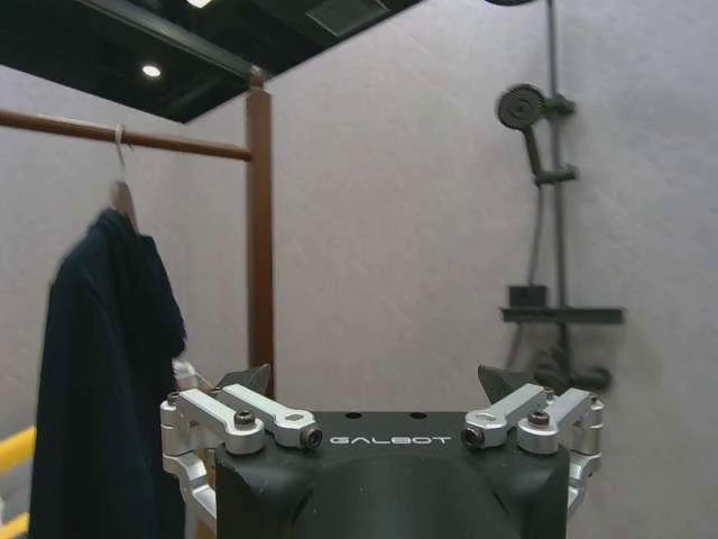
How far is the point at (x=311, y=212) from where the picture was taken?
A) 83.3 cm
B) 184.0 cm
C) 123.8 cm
B
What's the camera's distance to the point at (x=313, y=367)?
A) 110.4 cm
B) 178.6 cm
B
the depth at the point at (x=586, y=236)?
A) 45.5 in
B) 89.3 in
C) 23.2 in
A
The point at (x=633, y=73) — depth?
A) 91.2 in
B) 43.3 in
B
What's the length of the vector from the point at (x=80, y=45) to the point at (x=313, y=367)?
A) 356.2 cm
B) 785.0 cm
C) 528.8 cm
C
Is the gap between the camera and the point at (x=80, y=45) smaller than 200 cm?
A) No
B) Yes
A
